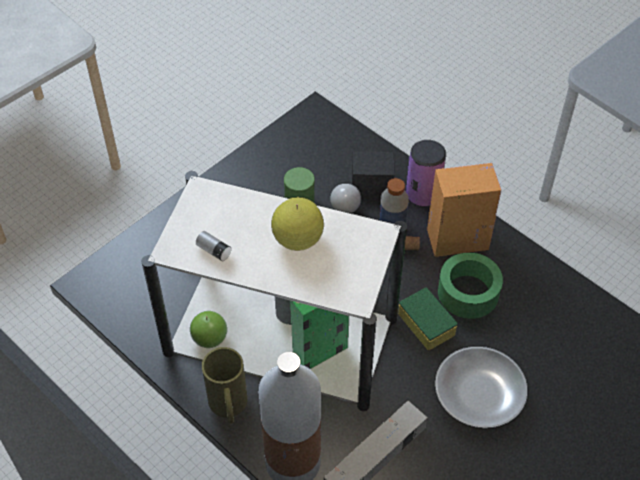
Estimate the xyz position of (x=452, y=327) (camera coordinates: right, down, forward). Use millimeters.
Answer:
(225, 149, 1753)

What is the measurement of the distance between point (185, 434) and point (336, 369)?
0.797m

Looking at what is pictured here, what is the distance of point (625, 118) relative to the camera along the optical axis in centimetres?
241.2

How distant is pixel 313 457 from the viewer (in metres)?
1.563

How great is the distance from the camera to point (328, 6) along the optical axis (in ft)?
10.935

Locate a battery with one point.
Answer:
(213,246)

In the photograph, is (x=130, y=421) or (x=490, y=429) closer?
(x=490, y=429)

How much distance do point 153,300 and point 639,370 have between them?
820mm

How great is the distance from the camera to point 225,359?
1.664 metres

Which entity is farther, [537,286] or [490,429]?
[537,286]

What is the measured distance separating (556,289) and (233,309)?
576mm

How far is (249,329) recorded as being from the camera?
1.783 m

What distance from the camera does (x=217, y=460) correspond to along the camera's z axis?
2.375 meters

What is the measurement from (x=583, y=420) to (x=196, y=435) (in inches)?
40.76

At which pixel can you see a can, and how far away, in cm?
(424, 170), 187.3 cm

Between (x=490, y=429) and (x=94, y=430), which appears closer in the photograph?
(x=94, y=430)

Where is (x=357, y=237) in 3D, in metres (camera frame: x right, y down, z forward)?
(0.057, -0.004, 1.579)

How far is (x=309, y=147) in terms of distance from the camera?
2.049m

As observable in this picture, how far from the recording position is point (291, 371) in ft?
4.549
